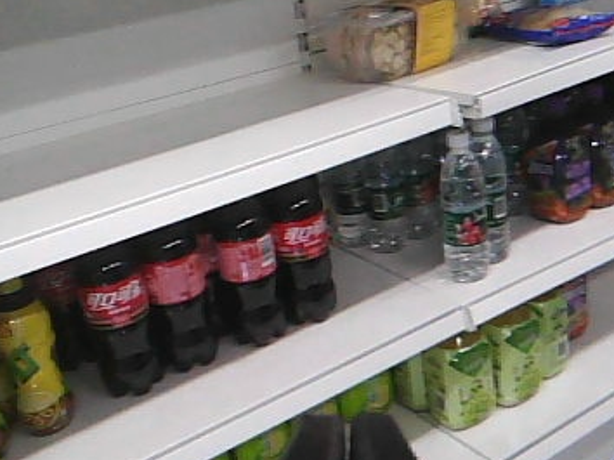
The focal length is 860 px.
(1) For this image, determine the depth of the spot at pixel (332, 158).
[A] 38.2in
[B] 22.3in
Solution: A
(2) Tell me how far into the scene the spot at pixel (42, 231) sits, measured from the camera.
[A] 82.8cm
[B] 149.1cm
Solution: A
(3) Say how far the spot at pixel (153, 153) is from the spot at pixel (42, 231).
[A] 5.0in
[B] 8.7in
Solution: B
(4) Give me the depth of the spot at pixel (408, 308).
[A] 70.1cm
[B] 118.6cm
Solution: B
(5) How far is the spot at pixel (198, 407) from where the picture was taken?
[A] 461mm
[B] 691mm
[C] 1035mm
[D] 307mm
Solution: C
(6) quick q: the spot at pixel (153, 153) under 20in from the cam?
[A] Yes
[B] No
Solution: B
